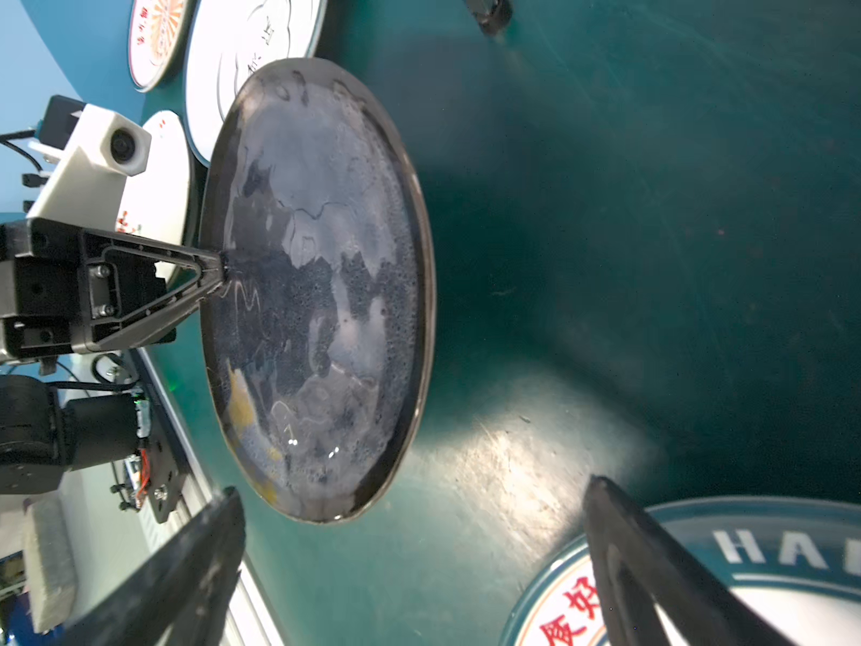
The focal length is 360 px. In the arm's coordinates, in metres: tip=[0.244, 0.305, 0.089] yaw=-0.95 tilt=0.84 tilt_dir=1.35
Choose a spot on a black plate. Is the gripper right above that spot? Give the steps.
Black plate: at (317, 328)
Where the gripper would land: (512, 447)
Gap right in the picture ≈ -0.057 m
Gap up in the picture ≈ 0.047 m
Picture right, in the arm's axes = (cos(yaw), sin(yaw)) = (cos(-0.95), sin(-0.95)) = (0.582, -0.813)
Picture up, in the arm's axes = (-sin(yaw), cos(yaw)) = (0.813, 0.582)
Move = gap right · picture right + gap up · picture up = -0.057 · (0.582, -0.813) + 0.047 · (0.813, 0.582) = (0.005, 0.074) m
Goal = tip + move = (0.244, 0.305) + (0.005, 0.074) = (0.249, 0.379) m
Length of the move = √(0.005² + 0.074²) = 0.074 m
Lined up (within 0.02 m)? 0.074 ≥ 0.02, so no
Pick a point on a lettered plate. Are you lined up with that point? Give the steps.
Lettered plate: at (816, 561)
Where the gripper would land: (512, 447)
Gap right in the picture ≈ 0.085 m
Gap up in the picture ≈ -0.013 m
Picture right, in the arm's axes = (cos(yaw), sin(yaw)) = (cos(-0.95), sin(-0.95)) = (0.582, -0.813)
Picture up, in the arm's axes = (-sin(yaw), cos(yaw)) = (0.813, 0.582)
Move = gap right · picture right + gap up · picture up = 0.085 · (0.582, -0.813) + (-0.013) · (0.813, 0.582) = (0.039, -0.077) m
Goal = tip + move = (0.244, 0.305) + (0.039, -0.077) = (0.283, 0.228) m
Length of the move = √(0.039² + (-0.077)²) = 0.086 m
Lined up (within 0.02 m)? 0.086 ≥ 0.02, so no
